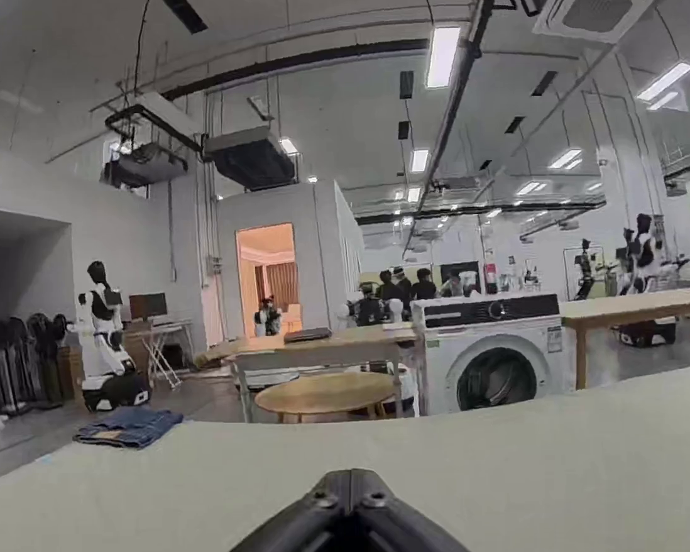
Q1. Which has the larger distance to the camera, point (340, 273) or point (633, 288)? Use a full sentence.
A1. Between point (633, 288) and point (340, 273), the one that lies farther from the camera is point (340, 273).

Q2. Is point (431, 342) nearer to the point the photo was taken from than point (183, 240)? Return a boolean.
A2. True

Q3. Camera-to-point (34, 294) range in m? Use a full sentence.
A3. In this image, the depth of point (34, 294) is roughly 3.91 meters.

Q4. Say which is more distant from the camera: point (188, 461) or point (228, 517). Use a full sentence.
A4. Of point (188, 461) and point (228, 517), the one sitting further away is point (188, 461).

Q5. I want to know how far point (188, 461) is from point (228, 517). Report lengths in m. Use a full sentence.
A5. Measured point to point, point (188, 461) and point (228, 517) are 0.28 meters apart.

